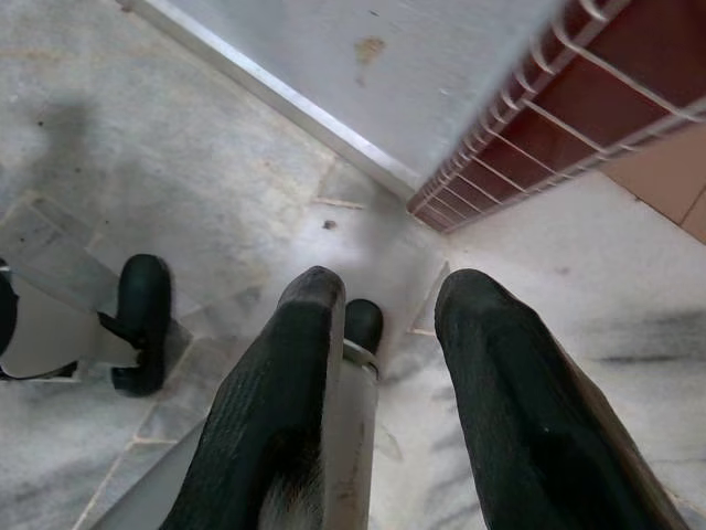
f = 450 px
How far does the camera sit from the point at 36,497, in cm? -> 64.0 centimeters
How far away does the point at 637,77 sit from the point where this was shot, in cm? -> 15.3 centimeters
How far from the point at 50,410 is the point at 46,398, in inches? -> 0.7 inches
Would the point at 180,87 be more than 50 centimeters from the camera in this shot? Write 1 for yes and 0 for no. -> 1
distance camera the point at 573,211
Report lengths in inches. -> 25.6 inches
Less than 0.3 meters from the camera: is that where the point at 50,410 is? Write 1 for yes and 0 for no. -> 0
